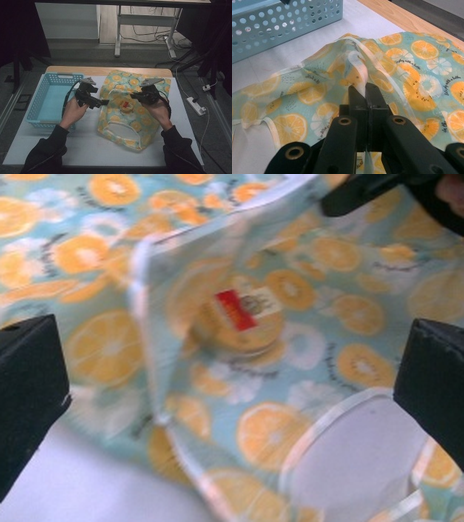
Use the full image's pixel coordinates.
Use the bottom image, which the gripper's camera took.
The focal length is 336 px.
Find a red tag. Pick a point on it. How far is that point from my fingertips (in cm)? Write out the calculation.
Where the fingertips would meet: at (223, 344), depth ≈ 10.8 cm
Red tag: at (233, 311), depth ≈ 24.6 cm
Forward = object depth - fingertip depth = 24.6 - 10.8 = 13.8 cm
Right of the fingertips ≈ 1.4 cm
Down from the fingertips ≈ -3.0 cm
Straight-line distance = sqrt(forward^2 + right^2 + down^2) = sqrt(13.8^2 + 1.4^2 + (-3.0)^2) = 14.2 cm
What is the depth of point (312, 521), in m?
0.204
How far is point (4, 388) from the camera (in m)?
0.065
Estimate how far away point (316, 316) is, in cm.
29.2
